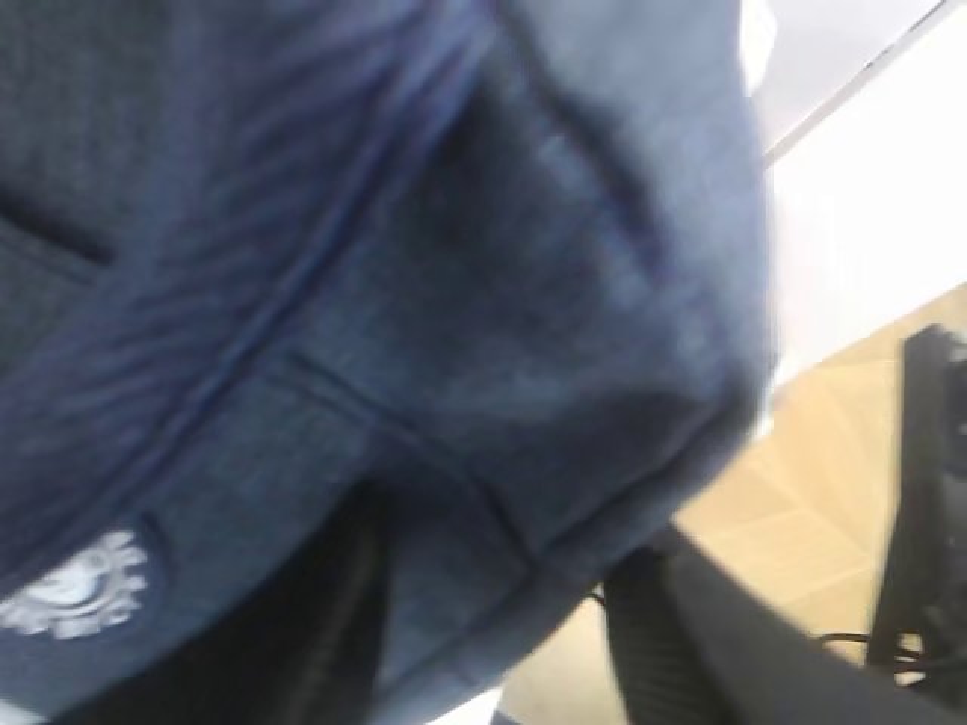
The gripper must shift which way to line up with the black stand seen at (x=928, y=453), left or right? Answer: right
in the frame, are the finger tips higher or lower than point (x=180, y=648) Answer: higher
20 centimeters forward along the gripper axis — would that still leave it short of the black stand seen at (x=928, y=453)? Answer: yes
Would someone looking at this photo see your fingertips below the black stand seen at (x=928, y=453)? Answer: yes
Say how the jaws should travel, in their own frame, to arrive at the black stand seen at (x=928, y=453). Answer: 22.4 centimeters to the right, then 11.8 centimeters down, then 24.0 centimeters forward
